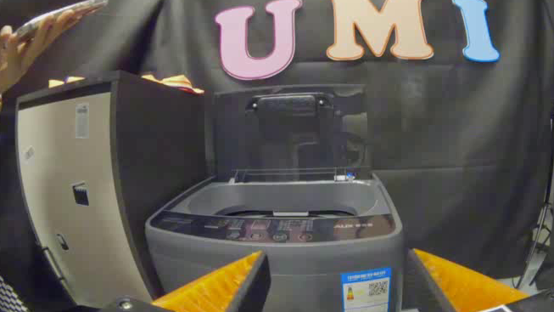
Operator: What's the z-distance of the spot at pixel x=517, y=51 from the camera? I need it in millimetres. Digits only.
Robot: 596
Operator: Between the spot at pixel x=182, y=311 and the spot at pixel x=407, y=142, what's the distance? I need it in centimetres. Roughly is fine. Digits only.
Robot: 79
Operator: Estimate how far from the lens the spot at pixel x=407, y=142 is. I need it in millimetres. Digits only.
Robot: 745
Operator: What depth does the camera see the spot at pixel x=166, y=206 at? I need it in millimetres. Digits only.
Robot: 438
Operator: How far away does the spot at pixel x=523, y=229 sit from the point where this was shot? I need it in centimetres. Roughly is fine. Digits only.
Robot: 67
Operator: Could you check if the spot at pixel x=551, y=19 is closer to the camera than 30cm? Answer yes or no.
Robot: no
